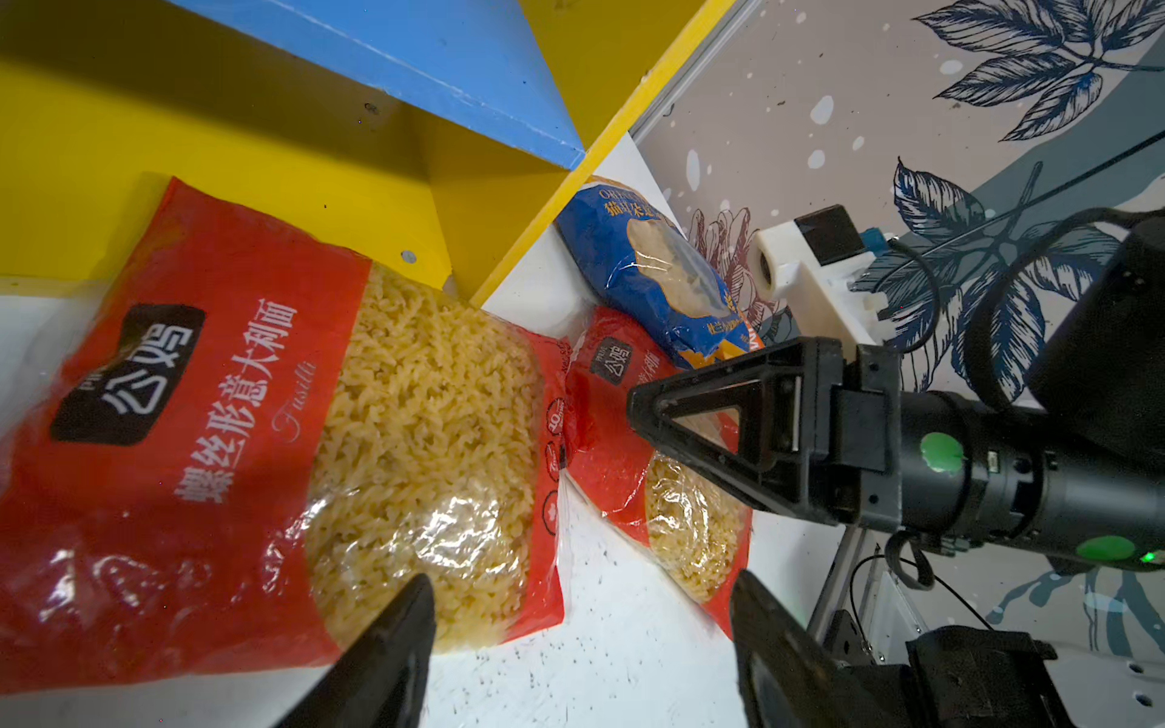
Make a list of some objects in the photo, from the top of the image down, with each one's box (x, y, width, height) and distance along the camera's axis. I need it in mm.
- yellow and blue shelf: [0, 0, 732, 304], 295 mm
- blue pasta bag: [556, 177, 195, 191], 379 mm
- red pasta bag: [0, 180, 570, 512], 151 mm
- red pasta bag: [567, 308, 185, 329], 295 mm

